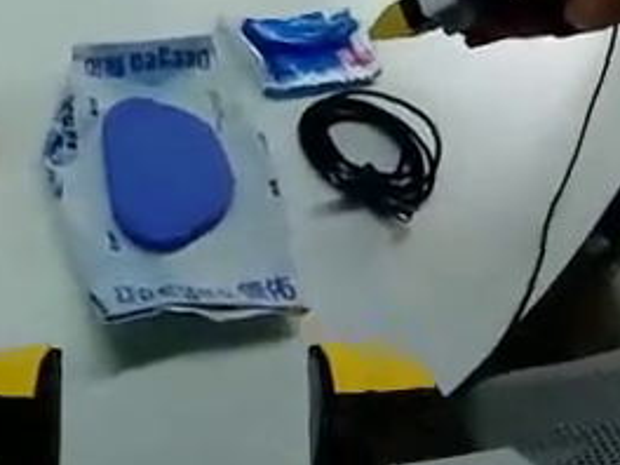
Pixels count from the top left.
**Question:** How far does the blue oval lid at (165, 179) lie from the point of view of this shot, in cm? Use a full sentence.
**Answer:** Seen from the camera, the blue oval lid at (165, 179) lies at a depth of 26.6 cm.

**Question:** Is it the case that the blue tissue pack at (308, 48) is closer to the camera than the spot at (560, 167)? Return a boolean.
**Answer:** true

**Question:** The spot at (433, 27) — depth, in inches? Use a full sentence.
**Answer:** The spot at (433, 27) appears at a camera distance of 14.0 in.

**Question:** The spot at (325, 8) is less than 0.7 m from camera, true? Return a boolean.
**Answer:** true

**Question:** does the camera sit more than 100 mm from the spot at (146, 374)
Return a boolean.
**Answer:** true

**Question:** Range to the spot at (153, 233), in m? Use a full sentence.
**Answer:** The z-distance from the camera to the spot at (153, 233) is 0.243 m.

